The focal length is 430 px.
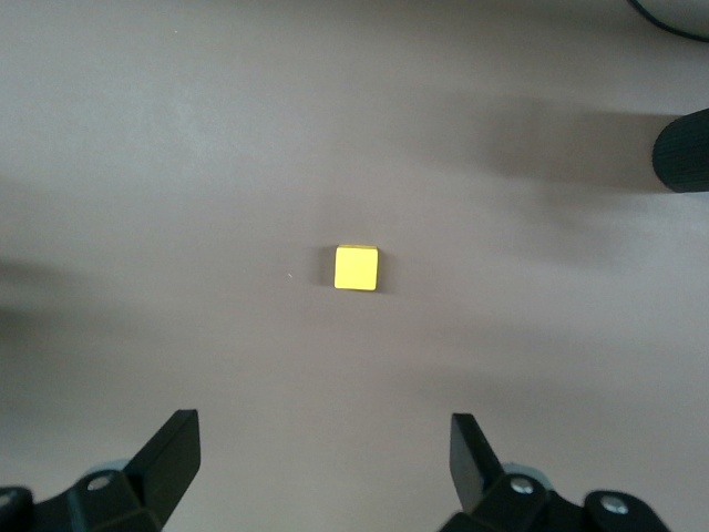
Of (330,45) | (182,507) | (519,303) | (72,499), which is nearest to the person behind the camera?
(72,499)

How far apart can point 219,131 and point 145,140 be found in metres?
0.098

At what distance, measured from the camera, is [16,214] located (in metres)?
0.568

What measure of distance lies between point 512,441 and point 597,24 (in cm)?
55.0

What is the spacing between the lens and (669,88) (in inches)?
20.76

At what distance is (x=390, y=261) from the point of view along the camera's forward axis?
564mm

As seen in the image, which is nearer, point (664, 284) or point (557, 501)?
point (557, 501)

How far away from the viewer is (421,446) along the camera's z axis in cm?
59.8

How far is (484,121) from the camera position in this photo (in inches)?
21.16

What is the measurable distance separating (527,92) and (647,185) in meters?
0.195

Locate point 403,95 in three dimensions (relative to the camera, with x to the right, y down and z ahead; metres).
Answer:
(0.058, -0.215, 0.536)

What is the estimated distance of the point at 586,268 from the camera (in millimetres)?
559

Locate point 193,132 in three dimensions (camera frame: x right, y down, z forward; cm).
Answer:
(-21.1, -17.4, 54.8)

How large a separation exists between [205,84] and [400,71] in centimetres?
24.6

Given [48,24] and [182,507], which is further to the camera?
[182,507]

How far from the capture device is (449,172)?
547 mm

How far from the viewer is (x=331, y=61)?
53.2 centimetres
